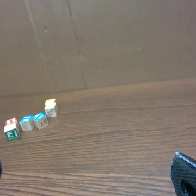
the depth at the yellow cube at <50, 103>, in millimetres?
530 millimetres.

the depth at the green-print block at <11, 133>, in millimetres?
451 millimetres.

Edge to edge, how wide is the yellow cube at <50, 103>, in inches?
1.5 inches.

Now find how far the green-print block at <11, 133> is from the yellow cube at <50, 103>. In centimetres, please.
13.8 centimetres.

